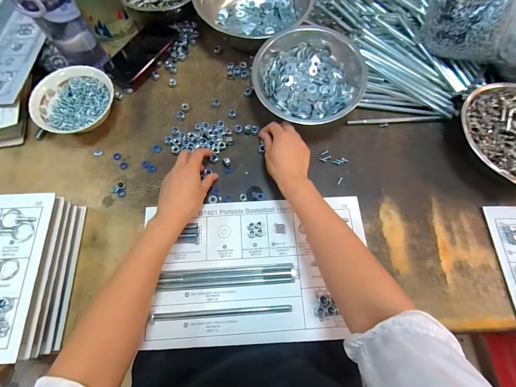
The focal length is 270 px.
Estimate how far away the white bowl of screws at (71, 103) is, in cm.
51.7
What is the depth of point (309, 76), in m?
0.492
